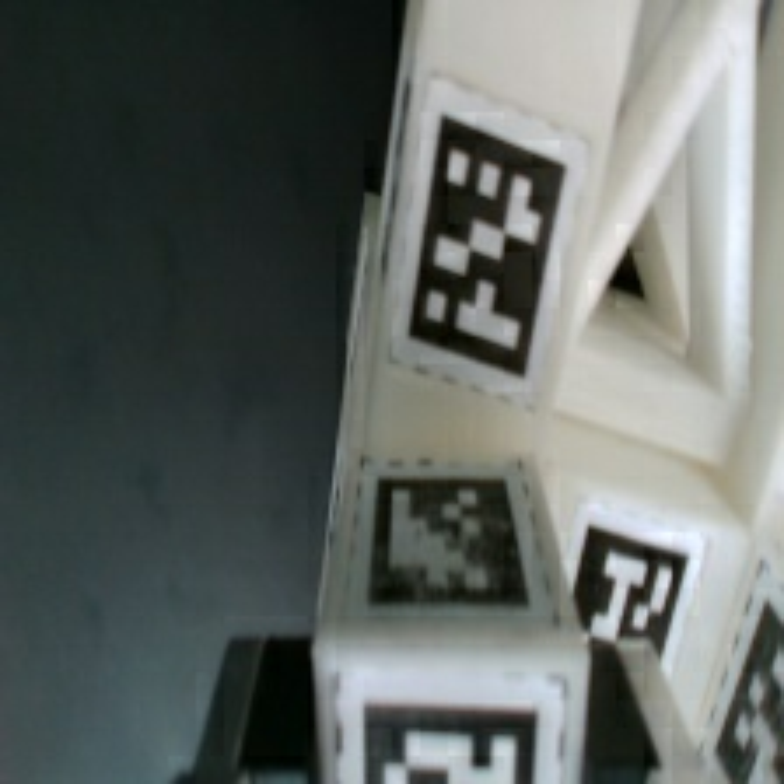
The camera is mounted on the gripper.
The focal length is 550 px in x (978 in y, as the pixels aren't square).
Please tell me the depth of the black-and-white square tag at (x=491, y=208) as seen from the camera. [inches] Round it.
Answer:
4 in
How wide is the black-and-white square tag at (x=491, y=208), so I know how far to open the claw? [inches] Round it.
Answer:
1 in
